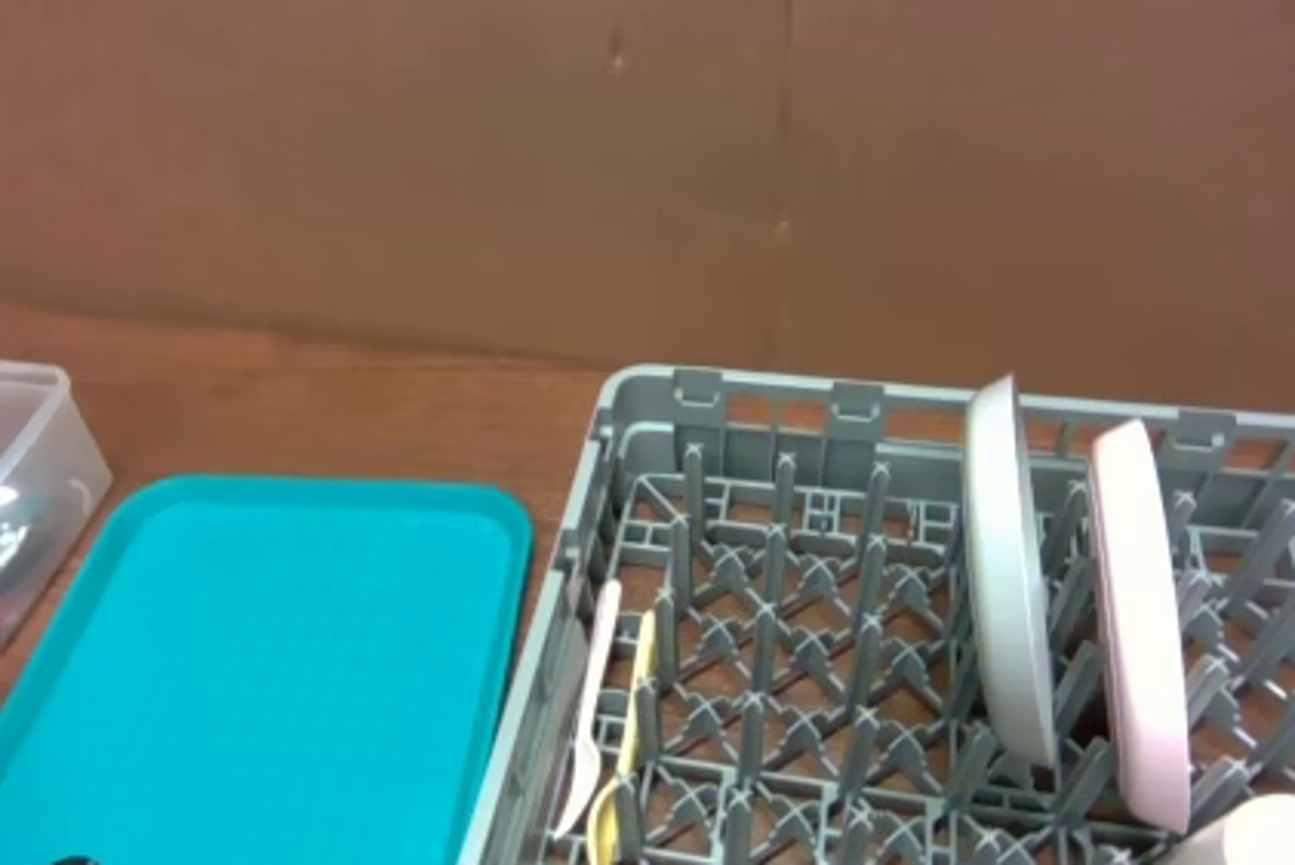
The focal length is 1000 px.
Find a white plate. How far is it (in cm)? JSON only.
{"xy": [1004, 537], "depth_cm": 39.1}
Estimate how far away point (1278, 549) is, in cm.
52.8
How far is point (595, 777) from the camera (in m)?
0.53
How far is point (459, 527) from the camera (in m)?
0.67
